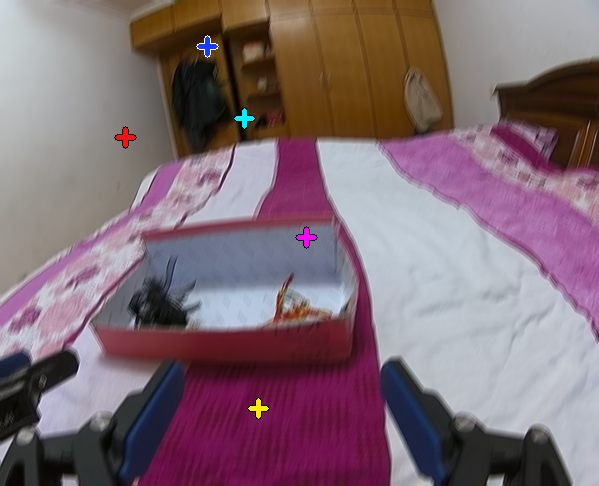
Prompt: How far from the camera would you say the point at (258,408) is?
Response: Around 19.8 centimetres.

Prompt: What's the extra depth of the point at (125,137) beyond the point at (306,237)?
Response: 183.6 centimetres.

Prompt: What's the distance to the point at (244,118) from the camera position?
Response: It's about 290.7 centimetres away.

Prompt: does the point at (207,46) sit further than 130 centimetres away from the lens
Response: yes

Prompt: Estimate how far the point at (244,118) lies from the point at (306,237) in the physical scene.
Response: That's roughly 292.6 centimetres.

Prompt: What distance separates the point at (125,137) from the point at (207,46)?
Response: Straight line: 134.8 centimetres.

